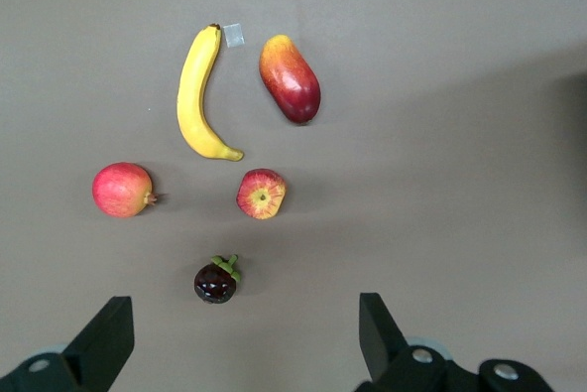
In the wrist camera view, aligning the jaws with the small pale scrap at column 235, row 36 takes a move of 43 mm left and 200 mm up.
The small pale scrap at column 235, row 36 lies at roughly 542 mm from the camera.
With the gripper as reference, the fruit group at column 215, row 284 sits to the left.
